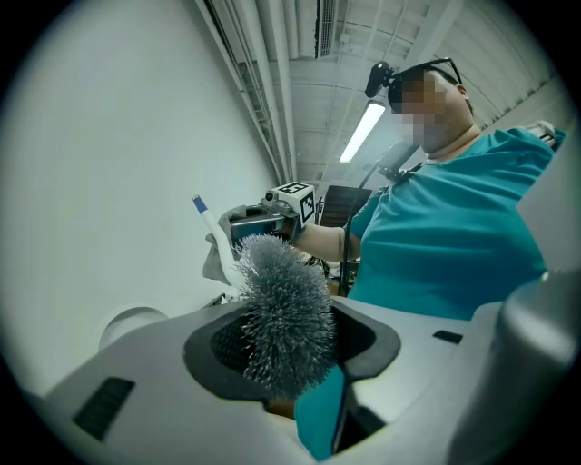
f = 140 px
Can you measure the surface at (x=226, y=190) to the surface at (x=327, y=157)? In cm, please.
Around 212.7 cm.

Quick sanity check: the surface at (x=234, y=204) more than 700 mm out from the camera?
yes

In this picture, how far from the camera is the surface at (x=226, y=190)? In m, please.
It's about 1.151 m away.

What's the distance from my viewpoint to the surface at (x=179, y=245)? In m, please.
The surface at (x=179, y=245) sits about 0.673 m away.

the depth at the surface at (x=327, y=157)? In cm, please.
Looks like 243.9 cm.

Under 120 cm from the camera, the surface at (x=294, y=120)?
no

